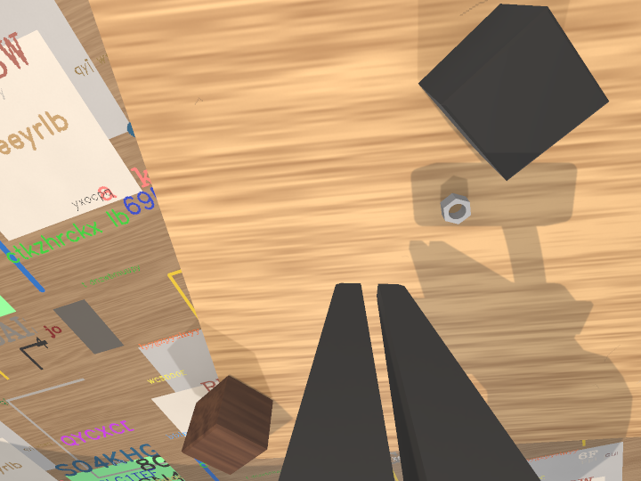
**Can you estimate how far the block at (515, 86) is from the nut at (460, 213)?**
78 millimetres.

**Would you say the cube at (229, 426) lies more than 400 millimetres from where the camera is? True or false?**
False.

**Tell which is farther away: point (239, 294) or point (434, 150).**
Point (239, 294).

**From where this photo was taken, how far away is the nut at (460, 213)?**
206 millimetres.

**Please identify which of the block at (515, 86) and point (455, 147) is nearest the camera.**
The block at (515, 86).

**the depth at point (477, 240)?**
218 millimetres.

